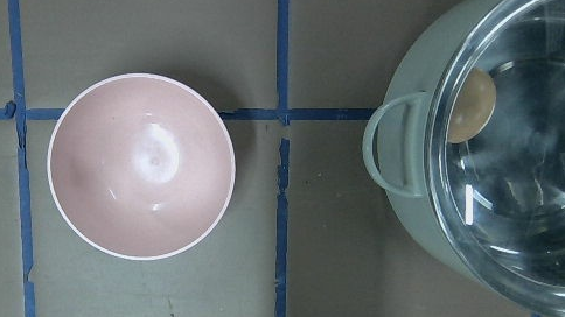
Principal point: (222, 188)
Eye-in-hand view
### how far is the brown egg from the camera along each axis (x right, y up, z backward)? give three numbers in mm.
(193, 70, -406)

### From the gripper camera's point of view, where exactly is the lid? Please answer with x, y, z in mm using the axes x right, y up, z backward.
(235, 54, -441)

